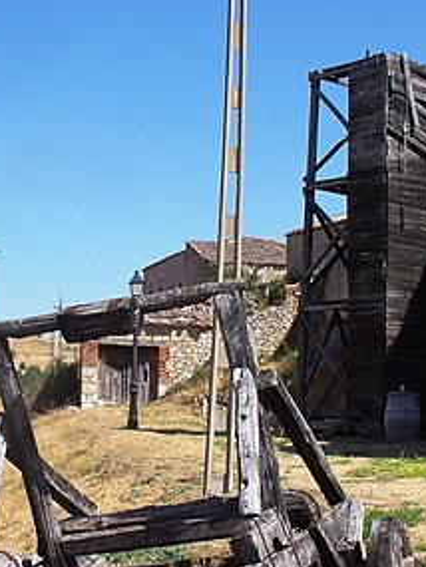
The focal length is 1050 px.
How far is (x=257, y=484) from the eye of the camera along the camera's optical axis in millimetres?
5021

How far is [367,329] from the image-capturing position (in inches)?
828

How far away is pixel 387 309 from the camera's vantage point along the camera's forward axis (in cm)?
2083

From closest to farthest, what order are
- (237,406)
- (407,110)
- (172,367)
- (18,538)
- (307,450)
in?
(237,406), (307,450), (18,538), (407,110), (172,367)

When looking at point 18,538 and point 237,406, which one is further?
point 18,538

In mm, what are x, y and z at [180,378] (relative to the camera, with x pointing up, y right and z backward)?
(-2912, -1000, -31737)

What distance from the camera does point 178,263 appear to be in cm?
4530

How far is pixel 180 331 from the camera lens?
32.0m

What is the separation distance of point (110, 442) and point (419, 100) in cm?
939

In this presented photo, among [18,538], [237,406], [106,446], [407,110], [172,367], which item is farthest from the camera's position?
[172,367]

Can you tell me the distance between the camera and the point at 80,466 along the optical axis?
17005mm

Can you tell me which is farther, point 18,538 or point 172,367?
point 172,367

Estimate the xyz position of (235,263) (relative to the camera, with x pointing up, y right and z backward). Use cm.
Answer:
(17, 20, -931)

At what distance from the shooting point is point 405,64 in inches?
844

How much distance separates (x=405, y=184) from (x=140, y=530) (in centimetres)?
1669

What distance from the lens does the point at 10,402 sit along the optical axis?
220 inches

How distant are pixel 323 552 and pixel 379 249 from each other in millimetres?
15772

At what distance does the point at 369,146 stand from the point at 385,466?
10.1 m

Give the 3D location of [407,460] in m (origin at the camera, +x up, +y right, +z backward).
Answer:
(-2.28, 2.49, -13.50)

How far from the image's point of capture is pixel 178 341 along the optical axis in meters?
31.9

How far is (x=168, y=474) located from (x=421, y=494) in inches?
172

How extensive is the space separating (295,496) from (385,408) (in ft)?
46.9

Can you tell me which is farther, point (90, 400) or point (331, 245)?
point (90, 400)
